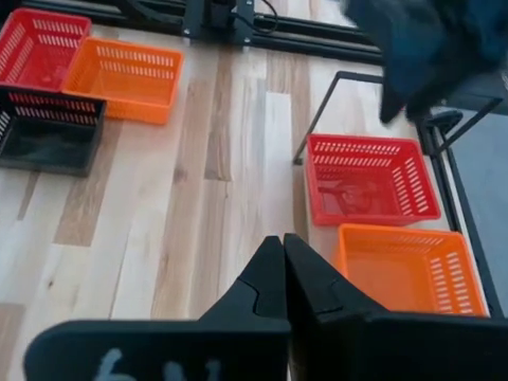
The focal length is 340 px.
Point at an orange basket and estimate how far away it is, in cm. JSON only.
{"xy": [124, 73], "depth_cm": 56.8}
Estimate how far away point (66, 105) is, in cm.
48.7
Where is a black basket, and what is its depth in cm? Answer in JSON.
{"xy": [32, 131], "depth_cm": 49.3}
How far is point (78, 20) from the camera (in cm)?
55.3
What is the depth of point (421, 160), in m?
0.44
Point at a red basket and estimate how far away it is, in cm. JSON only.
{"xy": [370, 188], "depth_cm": 48.3}
